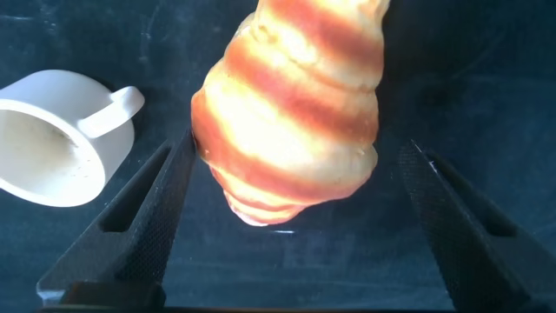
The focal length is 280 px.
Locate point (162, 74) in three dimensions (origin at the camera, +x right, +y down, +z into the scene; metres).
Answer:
(-0.051, -0.038, 0.127)

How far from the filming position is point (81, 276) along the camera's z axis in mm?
70

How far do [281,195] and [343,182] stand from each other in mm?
22

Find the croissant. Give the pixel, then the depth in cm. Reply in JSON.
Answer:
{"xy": [291, 113], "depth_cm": 8.7}

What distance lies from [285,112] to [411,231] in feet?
0.51

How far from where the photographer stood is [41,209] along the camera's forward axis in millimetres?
187

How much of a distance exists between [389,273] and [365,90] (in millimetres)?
190

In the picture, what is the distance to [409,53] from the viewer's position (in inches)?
4.85

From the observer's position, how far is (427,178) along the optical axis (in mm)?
103

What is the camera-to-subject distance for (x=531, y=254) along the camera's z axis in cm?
7.2

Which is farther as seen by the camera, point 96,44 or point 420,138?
point 420,138

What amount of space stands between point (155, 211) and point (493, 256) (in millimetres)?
96

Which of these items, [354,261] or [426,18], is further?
[354,261]

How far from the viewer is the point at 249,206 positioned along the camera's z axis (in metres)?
0.11

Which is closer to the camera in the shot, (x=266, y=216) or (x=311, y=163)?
(x=311, y=163)

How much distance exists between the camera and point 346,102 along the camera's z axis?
87 millimetres

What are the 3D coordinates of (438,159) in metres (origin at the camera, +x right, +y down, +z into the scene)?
(0.060, 0.000, 0.104)

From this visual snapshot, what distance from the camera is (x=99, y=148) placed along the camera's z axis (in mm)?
114
